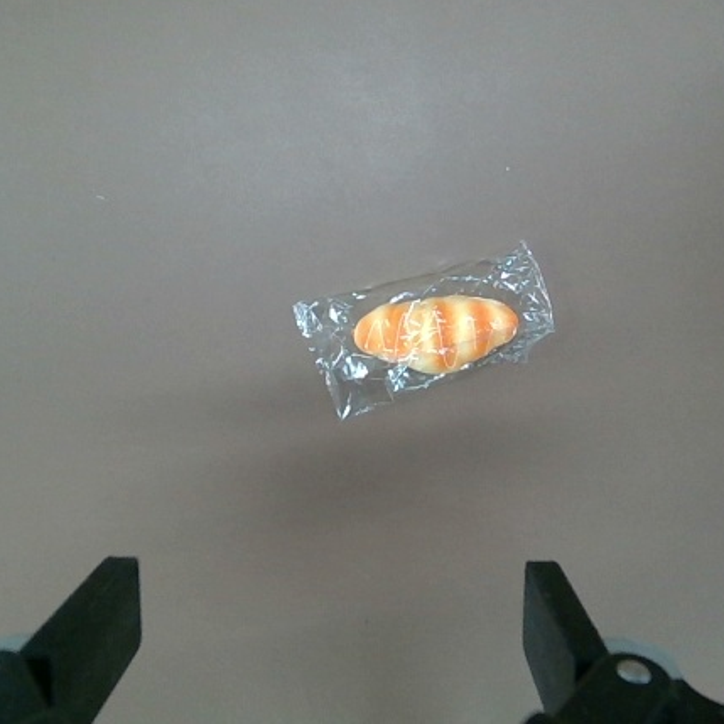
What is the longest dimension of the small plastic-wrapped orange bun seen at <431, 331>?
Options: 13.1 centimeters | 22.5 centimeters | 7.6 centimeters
13.1 centimeters
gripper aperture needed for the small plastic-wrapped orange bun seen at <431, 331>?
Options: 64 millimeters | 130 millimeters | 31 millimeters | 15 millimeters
64 millimeters
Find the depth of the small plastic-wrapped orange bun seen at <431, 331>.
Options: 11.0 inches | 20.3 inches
20.3 inches
